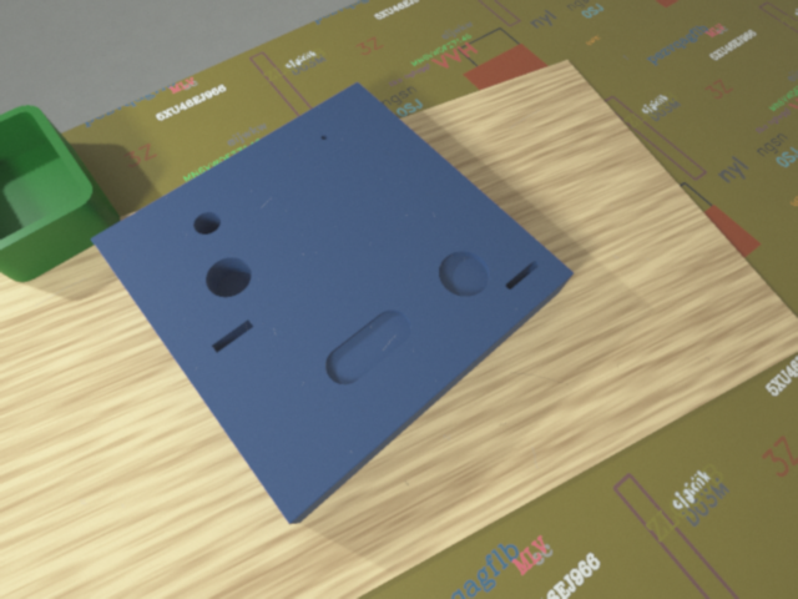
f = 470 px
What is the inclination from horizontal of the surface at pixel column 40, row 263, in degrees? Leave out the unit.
90
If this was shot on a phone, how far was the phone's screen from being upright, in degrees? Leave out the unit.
65
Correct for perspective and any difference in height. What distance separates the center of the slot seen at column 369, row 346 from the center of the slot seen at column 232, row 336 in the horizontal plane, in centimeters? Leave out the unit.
7
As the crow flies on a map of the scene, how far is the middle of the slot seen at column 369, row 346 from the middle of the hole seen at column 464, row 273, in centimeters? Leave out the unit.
7
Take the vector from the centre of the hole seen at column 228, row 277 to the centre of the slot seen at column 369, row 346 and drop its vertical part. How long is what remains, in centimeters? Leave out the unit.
9
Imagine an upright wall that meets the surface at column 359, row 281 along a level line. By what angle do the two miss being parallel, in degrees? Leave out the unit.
90
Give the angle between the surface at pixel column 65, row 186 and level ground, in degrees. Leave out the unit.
0
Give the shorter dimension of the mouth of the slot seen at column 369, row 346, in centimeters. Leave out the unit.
2
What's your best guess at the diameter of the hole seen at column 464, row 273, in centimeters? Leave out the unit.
3
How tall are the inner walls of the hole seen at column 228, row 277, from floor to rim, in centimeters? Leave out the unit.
2
